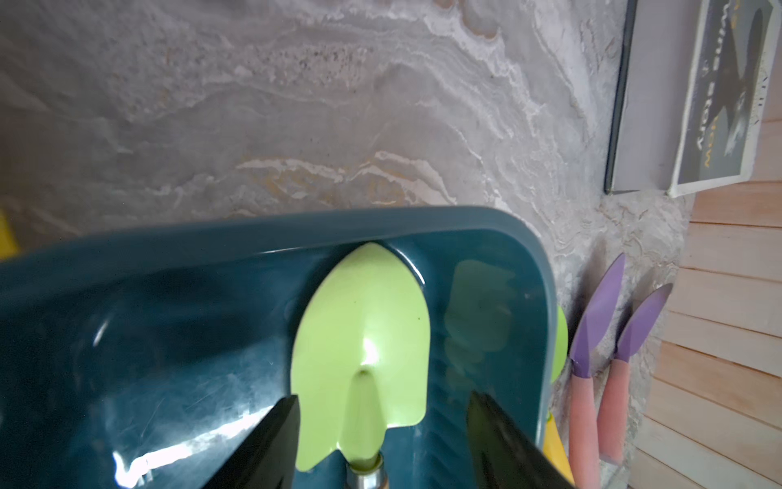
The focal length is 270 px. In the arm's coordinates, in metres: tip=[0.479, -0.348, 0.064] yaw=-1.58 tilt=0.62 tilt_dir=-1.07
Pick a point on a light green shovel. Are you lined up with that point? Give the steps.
Light green shovel: at (359, 367)
Going straight down, the gripper lands at: (342, 355)
Gap right in the picture ≈ 0.009 m
Gap up in the picture ≈ -0.010 m
Picture right, in the arm's axes = (cos(yaw), sin(yaw)) = (cos(-1.58), sin(-1.58)) = (-0.009, -1.000)
Picture up, in the arm's axes = (-sin(yaw), cos(yaw)) = (1.000, -0.009)
Move = gap right · picture right + gap up · picture up = 0.009 · (-0.009, -1.000) + (-0.010) · (1.000, -0.009) = (-0.010, -0.009) m
Goal = tip + move = (0.479, -0.348) + (-0.010, -0.009) = (0.469, -0.357) m
Length of the move = √((-0.010)² + (-0.009)²) = 0.013 m
Lined up (within 0.02 m)? 0.013 < 0.02, so yes
